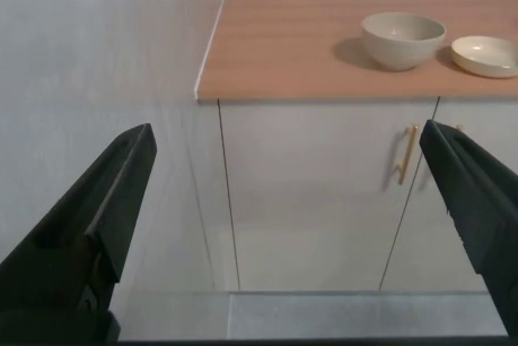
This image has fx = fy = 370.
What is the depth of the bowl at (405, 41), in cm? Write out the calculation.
Actual size ≈ 12.5 cm
Edges: (362, 41), (440, 41)
Apparent size = 440 - 362 = 78 px
Distance from the camera = focal length * actual size / apparent size = 370 * 12.5 / 78 = 59.3 cm
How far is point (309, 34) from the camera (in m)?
0.796
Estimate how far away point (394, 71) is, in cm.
64.7
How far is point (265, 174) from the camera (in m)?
0.746
